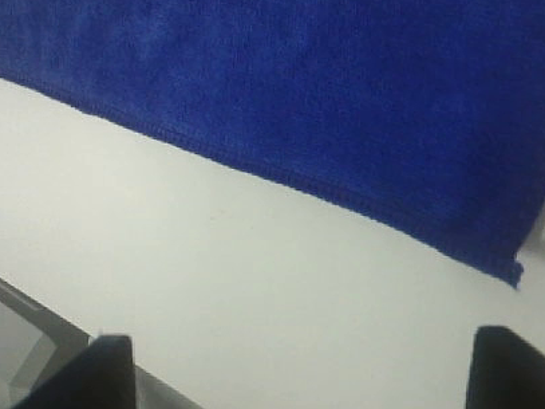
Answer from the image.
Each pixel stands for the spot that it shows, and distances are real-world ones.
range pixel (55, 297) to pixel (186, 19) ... 15.7 cm.
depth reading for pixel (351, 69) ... 17.1 cm.
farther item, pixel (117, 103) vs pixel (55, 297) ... Pixel (55, 297).
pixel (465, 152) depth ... 15.9 cm.
